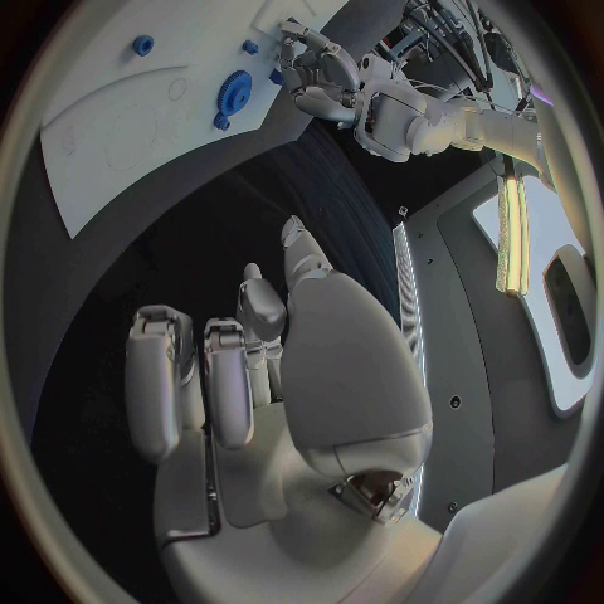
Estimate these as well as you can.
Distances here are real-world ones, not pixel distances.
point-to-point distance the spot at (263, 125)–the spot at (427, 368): 1.8 metres
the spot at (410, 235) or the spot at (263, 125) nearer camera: The spot at (263, 125)
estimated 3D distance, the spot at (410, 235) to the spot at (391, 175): 0.9 metres
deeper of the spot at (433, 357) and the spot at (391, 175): The spot at (391, 175)
